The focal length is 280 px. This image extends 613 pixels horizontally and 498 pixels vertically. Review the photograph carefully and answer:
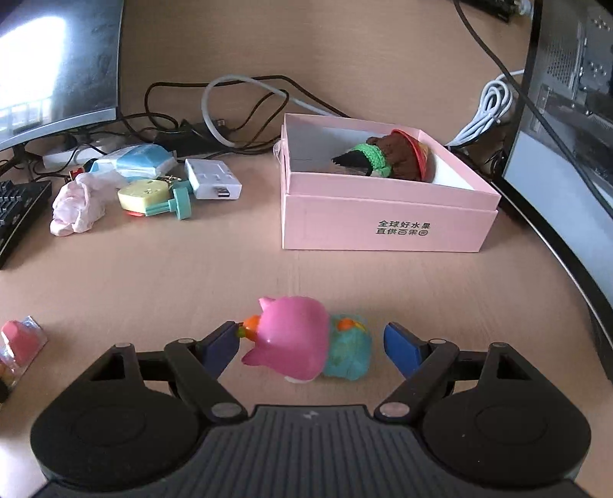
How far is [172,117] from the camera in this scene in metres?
0.400

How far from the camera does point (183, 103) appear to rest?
1.267ft

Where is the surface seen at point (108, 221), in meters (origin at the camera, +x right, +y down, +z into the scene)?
(-0.188, -0.040, 0.249)

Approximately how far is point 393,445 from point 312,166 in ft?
1.136

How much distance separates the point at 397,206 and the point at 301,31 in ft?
0.988

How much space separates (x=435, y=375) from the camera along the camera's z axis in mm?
67

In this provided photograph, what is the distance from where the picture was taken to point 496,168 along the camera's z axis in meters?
0.338

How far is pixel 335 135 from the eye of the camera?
352 mm

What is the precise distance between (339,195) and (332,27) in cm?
29.1

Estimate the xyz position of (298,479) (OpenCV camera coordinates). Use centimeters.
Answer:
(0.1, 3.8, 4.0)

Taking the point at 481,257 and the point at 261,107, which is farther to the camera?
the point at 261,107

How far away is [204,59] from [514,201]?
0.484m

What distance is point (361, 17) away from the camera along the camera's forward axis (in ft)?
0.950

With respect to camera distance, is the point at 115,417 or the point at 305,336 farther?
the point at 305,336

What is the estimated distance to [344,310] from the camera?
0.619 feet

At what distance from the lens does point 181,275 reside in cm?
20.3

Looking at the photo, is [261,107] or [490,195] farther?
[261,107]

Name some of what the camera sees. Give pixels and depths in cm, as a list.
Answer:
- pink box (383, 226): 22.9 cm
